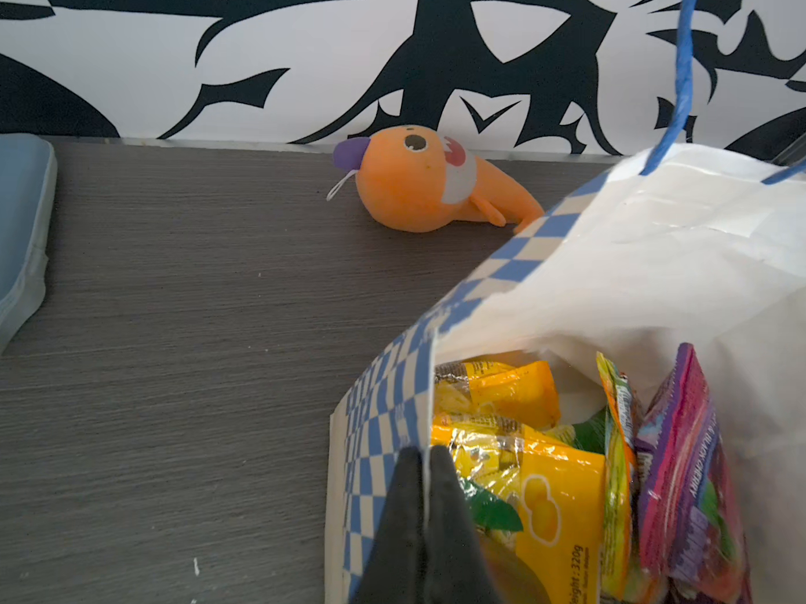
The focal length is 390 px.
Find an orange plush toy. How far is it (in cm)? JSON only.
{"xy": [424, 183], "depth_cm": 36.3}
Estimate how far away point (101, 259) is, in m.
0.361
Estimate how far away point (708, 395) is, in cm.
21.9
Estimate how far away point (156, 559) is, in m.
0.263
